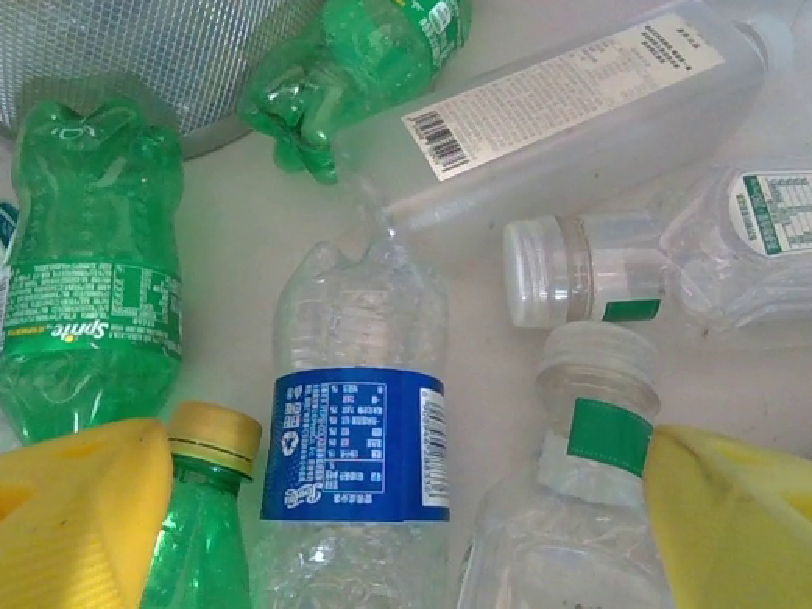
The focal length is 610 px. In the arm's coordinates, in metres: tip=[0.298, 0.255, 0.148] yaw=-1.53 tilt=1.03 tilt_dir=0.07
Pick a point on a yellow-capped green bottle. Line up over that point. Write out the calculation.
Yellow-capped green bottle: at (391, 24)
Going straight down, the gripper lands at: (422, 525)
Gap right in the image ≈ -0.011 m
Gap up in the image ≈ 0.195 m
Image right, in the arm's axes = (cos(yaw), sin(yaw)) = (cos(-1.53), sin(-1.53)) = (0.041, -0.999)
Image up, in the arm's axes = (-sin(yaw), cos(yaw)) = (0.999, 0.041)
Move = gap right × image right + gap up × image up = -0.011 × (0.041, -0.999) + 0.195 × (0.999, 0.041) = (0.194, 0.019) m
New position = tip + move = (0.298, 0.255) + (0.194, 0.019) = (0.492, 0.274) m
Length of the move = √(0.194² + 0.019²) = 0.195 m
Lined up already (within 0.02 m)? 0.195 ≥ 0.02, so no
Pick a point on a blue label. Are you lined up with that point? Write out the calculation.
Blue label: at (357, 449)
Going straight down, the gripper lands at: (422, 525)
Gap right in the image ≈ -0.017 m
Gap up in the image ≈ 0.019 m
Image right, in the arm's axes = (cos(yaw), sin(yaw)) = (cos(-1.53), sin(-1.53)) = (0.041, -0.999)
Image up, in the arm's axes = (-sin(yaw), cos(yaw)) = (0.999, 0.041)
Move = gap right × image right + gap up × image up = -0.017 × (0.041, -0.999) + 0.019 × (0.999, 0.041) = (0.018, 0.018) m
New position = tip + move = (0.298, 0.255) + (0.018, 0.018) = (0.316, 0.273) m
Length of the move = √(0.018² + 0.018²) = 0.025 m
Lined up (within 0.02 m)? 0.025 ≥ 0.02, so no
